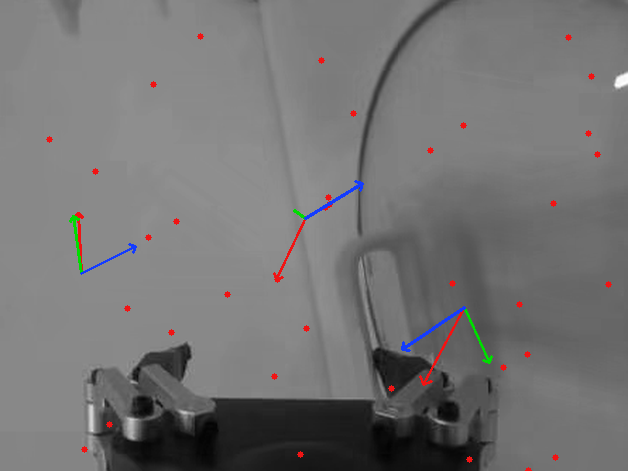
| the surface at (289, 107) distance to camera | 0.561 m |
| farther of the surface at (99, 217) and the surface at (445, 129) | the surface at (99, 217) |
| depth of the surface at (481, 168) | 0.251 m |
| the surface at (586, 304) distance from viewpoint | 0.204 m |
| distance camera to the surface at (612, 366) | 0.197 m |
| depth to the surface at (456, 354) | 0.308 m |
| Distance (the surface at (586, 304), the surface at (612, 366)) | 0.026 m |
